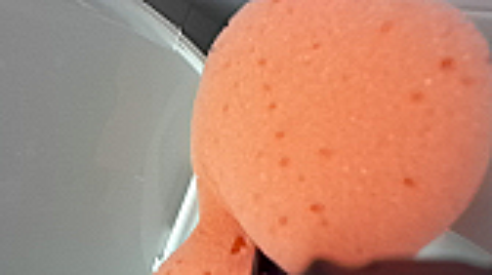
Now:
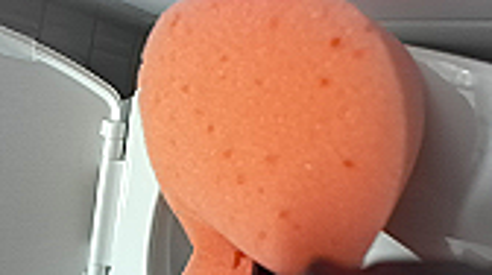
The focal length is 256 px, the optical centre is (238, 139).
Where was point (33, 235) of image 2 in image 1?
[127, 211]
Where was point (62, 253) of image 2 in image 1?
[146, 233]
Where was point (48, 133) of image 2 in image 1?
[163, 119]
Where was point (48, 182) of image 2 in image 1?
[151, 165]
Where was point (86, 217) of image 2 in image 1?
[173, 204]
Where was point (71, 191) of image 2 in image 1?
[168, 177]
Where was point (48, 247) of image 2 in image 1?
[136, 225]
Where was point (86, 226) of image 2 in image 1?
[171, 213]
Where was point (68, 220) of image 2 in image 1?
[158, 204]
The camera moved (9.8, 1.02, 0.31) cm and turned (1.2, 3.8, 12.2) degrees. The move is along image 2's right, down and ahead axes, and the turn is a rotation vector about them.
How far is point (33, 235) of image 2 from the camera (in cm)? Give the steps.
In image 1: (127, 211)
Lens distortion: small
With the camera's turn undone = (127, 211) rotated by (-1.2, -3.8, -12.2) degrees = (125, 244)
Shift in x = 125 − 33 = 92 px
Pixels from centre = 125 − 238 = -113 px
Depth = (focal length × move right − pixels from centre × move ahead) ÷ shift = (256 × 9.8 − (-113) × 0.31) ÷ 92 = (2508.8 − (-35.03)) ÷ 92 = 2543.83 ÷ 92 = 27.7 cm
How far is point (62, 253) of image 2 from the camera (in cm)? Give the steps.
In image 1: (146, 233)
Lens distortion: small
With the camera's turn undone = (146, 233) rotated by (-1.2, -3.8, -12.2) degrees = (149, 261)
Shift in x = 149 − 62 = 87 px
Pixels from centre = 149 − 238 = -89 px
Depth = (focal length × move right − pixels from centre × move ahead) ÷ shift = (256 × 9.8 − (-89) × 0.31) ÷ 87 = (2508.8 − (-27.59)) ÷ 87 = 2536.39 ÷ 87 = 29.2 cm
